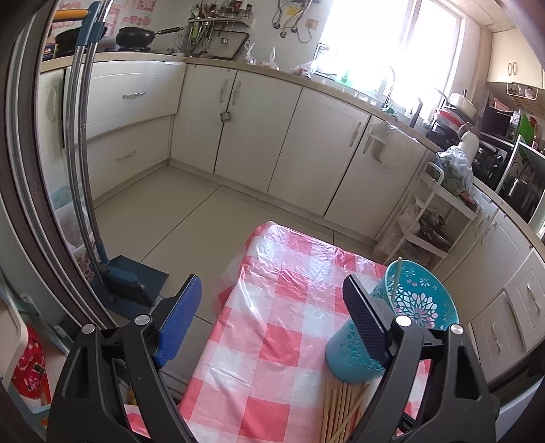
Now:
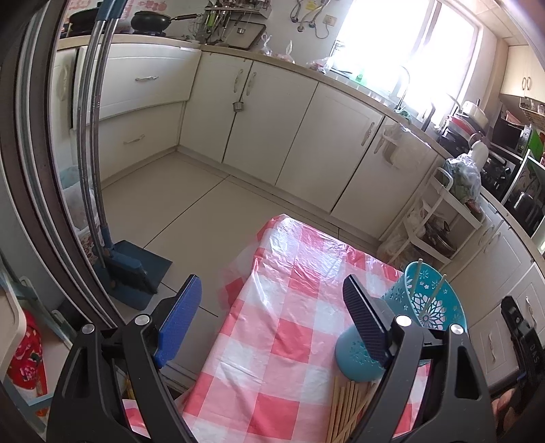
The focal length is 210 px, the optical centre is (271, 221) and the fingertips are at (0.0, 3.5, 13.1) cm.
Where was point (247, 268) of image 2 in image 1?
[235, 276]
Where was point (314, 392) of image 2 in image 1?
[305, 394]
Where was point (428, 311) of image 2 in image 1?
[419, 309]
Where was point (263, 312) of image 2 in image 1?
[251, 318]
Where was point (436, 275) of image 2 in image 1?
[423, 271]
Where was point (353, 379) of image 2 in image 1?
[345, 380]
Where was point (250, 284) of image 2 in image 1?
[236, 291]
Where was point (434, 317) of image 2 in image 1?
[425, 314]
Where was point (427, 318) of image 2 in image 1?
[419, 316]
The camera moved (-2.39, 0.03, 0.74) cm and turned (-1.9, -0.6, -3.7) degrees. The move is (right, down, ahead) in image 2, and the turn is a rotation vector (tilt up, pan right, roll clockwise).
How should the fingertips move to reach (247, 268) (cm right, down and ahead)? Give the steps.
Match in image 1: (235, 276)
Lens distortion: too large to triangulate
Depth by eye: about 38.3 cm
Right of the camera: about -4.3 cm
Down from the camera: about 8.8 cm
From the fingertips = (right, down, depth) - fingertips = (-4.3, 8.8, 38.3) - (0.0, 3.5, 13.1) = (-4.3, 5.3, 25.2) cm
Would the fingertips close on that exact spot? no
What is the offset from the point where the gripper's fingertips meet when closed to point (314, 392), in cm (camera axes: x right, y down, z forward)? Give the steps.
Match in image 1: (305, 394)
Lens distortion: too large to triangulate
Depth by eye: about 19.9 cm
Right of the camera: about 5.6 cm
Down from the camera: about 21.9 cm
From the fingertips = (right, down, depth) - fingertips = (5.6, 21.9, 19.9) - (0.0, 3.5, 13.1) = (5.6, 18.4, 6.8) cm
Would the fingertips close on that exact spot? no
